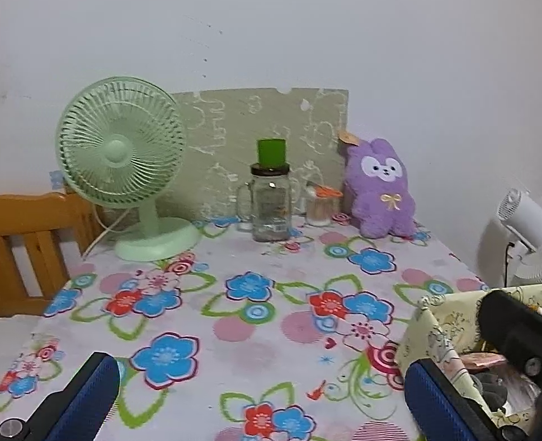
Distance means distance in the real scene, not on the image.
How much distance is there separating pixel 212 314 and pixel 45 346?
0.236m

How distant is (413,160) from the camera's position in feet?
2.516

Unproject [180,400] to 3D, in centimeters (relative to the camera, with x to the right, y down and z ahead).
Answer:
(-9.1, 17.9, 30.4)

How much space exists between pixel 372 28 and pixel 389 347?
2.100ft

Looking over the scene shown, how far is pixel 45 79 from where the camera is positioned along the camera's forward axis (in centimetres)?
59.9

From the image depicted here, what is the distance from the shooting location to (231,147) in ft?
2.359

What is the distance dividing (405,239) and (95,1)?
32.20 inches

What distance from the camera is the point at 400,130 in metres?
0.737

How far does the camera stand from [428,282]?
1.640 feet

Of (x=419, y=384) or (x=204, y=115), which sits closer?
(x=419, y=384)

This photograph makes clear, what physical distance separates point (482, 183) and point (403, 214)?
14.28 inches

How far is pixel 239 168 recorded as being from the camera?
2.419ft

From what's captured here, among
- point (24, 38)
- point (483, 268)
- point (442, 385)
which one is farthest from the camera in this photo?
point (483, 268)

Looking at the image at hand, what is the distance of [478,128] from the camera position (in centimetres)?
74.9

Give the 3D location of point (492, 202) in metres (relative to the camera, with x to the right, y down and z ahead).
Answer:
(0.623, -0.067, 0.828)

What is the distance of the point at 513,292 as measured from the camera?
0.981 feet

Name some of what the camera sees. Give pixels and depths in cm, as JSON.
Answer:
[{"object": "yellow-green fabric box", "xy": [430, 337], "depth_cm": 25.8}, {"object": "small cup", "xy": [319, 206], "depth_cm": 69.6}, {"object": "green desk fan", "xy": [122, 158], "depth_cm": 47.3}, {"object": "green lid", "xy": [271, 153], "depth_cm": 60.1}, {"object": "purple plush bunny", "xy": [381, 188], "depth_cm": 65.2}]

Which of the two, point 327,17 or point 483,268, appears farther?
point 483,268
